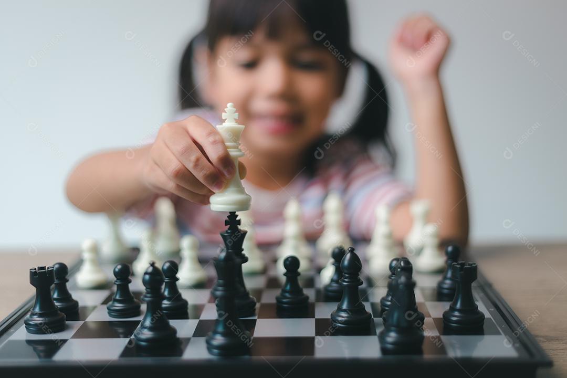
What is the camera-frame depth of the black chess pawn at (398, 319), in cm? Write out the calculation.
Opposite edges: (403, 274), (405, 354)
True size parallel to the image plane ≈ 4.2 cm
Size in the image = √((405 - 403)² + (354 - 274)²) = 80 px
Focal length ≈ 1120 px
Distance = focal length · true size / size in the image = 1120 · 4.2 / 80 = 58.8 cm
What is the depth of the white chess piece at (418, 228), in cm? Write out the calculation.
Opposite edges: (421, 199), (411, 257)
True size parallel to the image plane ≈ 4.1 cm
Size in the image = √((421 - 411)² + (257 - 199)²) = 59 px
Distance = focal length · true size / size in the image = 1120 · 4.1 / 59 = 77.8 cm
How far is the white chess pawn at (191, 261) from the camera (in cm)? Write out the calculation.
Opposite edges: (190, 234), (190, 288)
True size parallel to the image plane ≈ 3.4 cm
Size in the image = 288 - 234 = 54 px
Distance = focal length · true size / size in the image = 1120 · 3.4 / 54 = 70.5 cm
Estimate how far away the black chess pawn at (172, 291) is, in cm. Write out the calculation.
Opposite edges: (174, 260), (175, 319)
True size parallel to the image plane ≈ 3.4 cm
Size in the image = √((175 - 174)² + (319 - 260)²) = 59 px
Distance = focal length · true size / size in the image = 1120 · 3.4 / 59 = 64.5 cm
